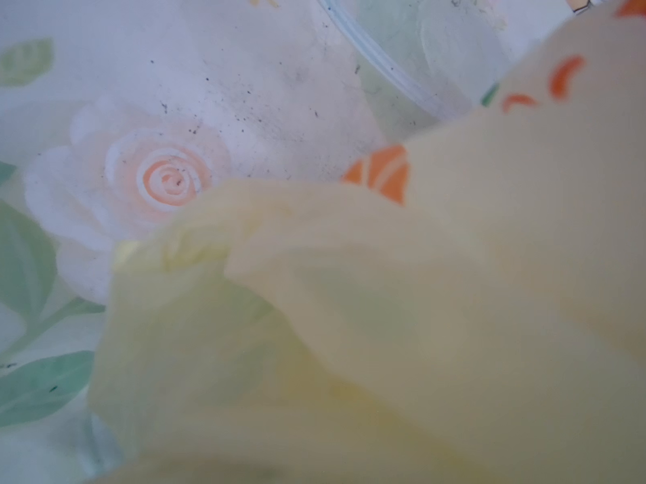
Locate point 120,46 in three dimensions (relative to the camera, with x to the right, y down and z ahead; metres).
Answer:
(-0.107, -0.097, 0.139)

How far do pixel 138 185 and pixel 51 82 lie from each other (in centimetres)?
5.9

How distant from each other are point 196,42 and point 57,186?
10.4 centimetres

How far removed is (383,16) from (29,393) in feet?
1.007

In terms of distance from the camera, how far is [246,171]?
0.159 m

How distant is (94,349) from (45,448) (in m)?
0.038

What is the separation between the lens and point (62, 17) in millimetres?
130

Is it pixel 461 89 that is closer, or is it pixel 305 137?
pixel 305 137

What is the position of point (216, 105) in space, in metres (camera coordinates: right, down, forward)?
(-0.062, -0.075, 0.156)

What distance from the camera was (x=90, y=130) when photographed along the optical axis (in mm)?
131

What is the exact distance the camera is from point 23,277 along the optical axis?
0.381ft

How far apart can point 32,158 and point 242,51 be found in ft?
0.397

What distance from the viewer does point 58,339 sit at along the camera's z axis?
0.119 metres

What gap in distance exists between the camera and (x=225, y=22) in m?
0.164

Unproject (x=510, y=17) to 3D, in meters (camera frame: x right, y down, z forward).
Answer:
(0.206, -0.230, 0.294)

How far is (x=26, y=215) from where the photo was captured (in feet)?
0.388

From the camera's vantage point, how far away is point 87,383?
0.398ft

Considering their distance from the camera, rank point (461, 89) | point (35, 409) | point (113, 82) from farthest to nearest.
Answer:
1. point (461, 89)
2. point (113, 82)
3. point (35, 409)

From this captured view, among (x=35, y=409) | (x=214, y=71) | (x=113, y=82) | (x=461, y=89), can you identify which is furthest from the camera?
(x=461, y=89)

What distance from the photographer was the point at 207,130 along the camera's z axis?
153 millimetres

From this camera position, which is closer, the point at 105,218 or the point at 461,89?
the point at 105,218

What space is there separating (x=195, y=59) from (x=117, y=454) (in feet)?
0.631
